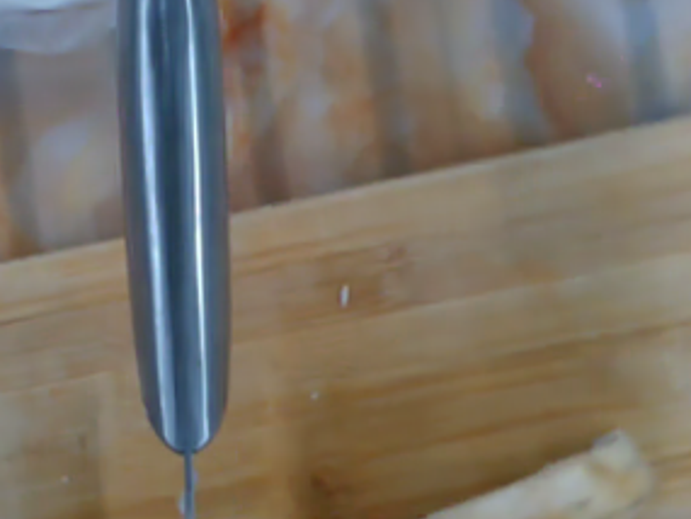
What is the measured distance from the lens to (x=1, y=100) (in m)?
0.345

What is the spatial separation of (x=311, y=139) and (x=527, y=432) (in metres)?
0.112

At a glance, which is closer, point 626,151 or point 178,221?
point 178,221

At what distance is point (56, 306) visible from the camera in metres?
0.325

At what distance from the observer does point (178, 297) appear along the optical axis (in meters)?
0.160

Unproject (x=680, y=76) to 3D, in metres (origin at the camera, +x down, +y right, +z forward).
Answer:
(-0.056, 0.103, 0.361)

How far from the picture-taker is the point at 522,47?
35.8 centimetres

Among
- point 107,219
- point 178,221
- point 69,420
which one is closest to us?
point 178,221

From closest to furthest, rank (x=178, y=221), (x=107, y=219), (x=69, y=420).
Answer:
(x=178, y=221) < (x=69, y=420) < (x=107, y=219)

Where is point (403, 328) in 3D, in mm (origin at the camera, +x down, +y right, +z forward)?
(21, 17, 332)

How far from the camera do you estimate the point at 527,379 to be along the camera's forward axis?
1.093 feet

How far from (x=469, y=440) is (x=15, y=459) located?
0.136 meters

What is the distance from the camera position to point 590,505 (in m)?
0.318

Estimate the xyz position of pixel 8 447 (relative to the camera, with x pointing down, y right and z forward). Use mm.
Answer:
(57, -102, 320)

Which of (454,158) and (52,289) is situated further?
(454,158)

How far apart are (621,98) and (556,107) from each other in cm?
2.0

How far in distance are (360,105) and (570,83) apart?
6.6 centimetres

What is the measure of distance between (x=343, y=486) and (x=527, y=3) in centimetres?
16.2

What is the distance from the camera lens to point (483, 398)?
1.089 ft

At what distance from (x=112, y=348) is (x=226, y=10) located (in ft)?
0.375

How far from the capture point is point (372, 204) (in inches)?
13.18

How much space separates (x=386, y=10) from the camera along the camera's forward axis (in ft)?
1.169

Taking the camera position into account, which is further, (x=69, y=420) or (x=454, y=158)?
(x=454, y=158)
